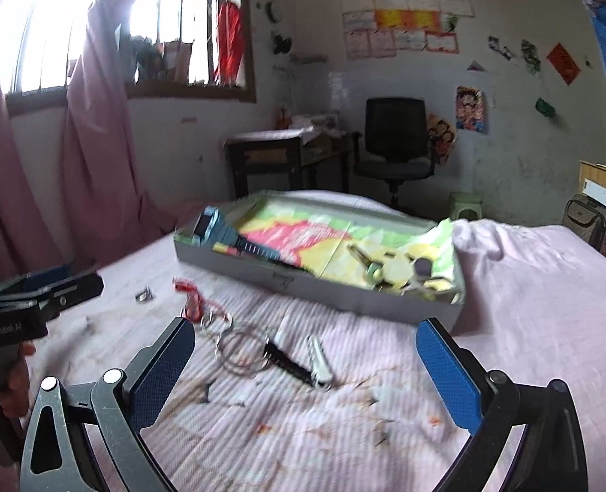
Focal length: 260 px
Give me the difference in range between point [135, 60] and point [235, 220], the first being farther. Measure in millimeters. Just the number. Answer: 218
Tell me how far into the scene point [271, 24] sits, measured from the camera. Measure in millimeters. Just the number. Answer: 1415
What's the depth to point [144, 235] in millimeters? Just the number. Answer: 731
